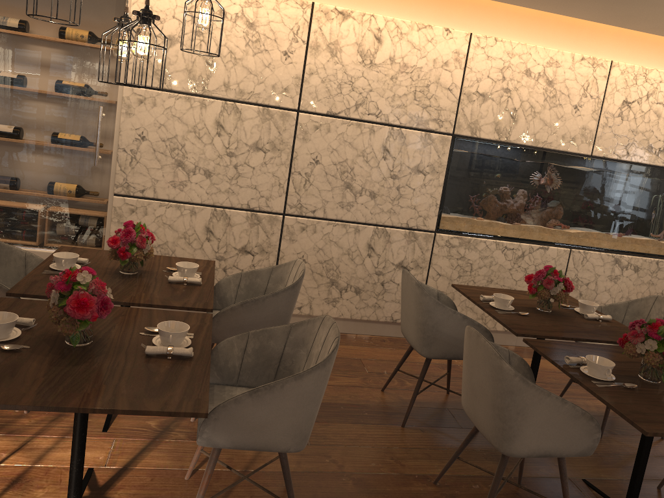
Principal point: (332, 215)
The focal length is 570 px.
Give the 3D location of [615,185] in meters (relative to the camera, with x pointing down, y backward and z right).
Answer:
(-0.25, -4.91, 2.43)

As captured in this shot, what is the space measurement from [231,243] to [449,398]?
1.92m

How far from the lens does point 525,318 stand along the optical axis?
11.0 ft

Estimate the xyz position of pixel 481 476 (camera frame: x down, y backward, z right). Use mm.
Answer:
(1337, -2943, 766)

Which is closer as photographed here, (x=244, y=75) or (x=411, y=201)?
(x=244, y=75)

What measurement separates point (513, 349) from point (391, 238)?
1.48 m

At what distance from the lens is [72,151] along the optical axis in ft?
13.4

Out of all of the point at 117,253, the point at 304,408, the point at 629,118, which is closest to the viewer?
the point at 304,408

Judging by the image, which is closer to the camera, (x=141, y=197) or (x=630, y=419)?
(x=630, y=419)

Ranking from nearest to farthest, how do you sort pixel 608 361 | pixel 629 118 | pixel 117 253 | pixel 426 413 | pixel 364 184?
pixel 608 361 < pixel 117 253 < pixel 426 413 < pixel 364 184 < pixel 629 118

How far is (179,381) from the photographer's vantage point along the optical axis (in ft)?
6.40

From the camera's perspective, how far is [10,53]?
3900 millimetres

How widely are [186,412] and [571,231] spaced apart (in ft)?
13.3

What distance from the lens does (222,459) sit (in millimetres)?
2755

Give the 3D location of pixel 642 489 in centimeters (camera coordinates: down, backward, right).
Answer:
(145, -304, 164)

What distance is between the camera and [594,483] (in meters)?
3.04

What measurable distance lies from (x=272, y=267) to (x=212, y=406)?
1.24 meters

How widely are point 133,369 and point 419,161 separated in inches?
120

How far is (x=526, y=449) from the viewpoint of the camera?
234 cm

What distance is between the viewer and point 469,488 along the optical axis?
9.26 feet

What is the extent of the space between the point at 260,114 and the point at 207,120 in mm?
388

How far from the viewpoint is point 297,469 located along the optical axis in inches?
109

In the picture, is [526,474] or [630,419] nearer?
[630,419]
